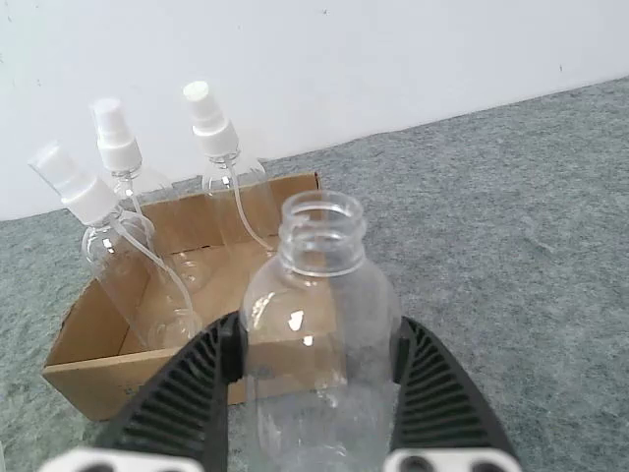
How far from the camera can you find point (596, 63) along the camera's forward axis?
0.471m

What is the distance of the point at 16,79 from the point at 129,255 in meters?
0.281

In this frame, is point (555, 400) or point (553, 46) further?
point (553, 46)

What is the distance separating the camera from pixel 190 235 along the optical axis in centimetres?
36.4

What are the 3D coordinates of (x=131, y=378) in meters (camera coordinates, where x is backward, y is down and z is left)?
(-0.234, 0.075, 0.101)

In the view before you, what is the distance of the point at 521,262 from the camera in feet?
0.995

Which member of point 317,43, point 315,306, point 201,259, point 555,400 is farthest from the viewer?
point 317,43

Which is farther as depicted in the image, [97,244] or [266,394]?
[97,244]

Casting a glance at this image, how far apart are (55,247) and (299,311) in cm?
40.2

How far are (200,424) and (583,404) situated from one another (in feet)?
0.687

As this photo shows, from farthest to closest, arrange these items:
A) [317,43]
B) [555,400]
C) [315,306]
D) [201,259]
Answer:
[317,43] → [201,259] → [555,400] → [315,306]

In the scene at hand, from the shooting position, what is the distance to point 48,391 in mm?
291

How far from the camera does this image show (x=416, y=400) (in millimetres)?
93

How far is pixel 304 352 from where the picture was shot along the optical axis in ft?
0.380

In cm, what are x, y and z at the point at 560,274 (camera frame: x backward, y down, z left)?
(-28.8, 2.5, -15.4)

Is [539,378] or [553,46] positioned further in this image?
[553,46]

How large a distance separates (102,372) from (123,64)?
0.301 meters

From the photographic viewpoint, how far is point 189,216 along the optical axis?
35.3 cm

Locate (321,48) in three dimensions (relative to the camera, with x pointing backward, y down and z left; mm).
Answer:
(-424, -179, 1)

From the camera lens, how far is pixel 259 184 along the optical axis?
0.973 ft

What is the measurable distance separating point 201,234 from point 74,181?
0.150 m

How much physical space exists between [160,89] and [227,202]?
19.6cm

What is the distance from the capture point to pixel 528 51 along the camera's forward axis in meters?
0.454
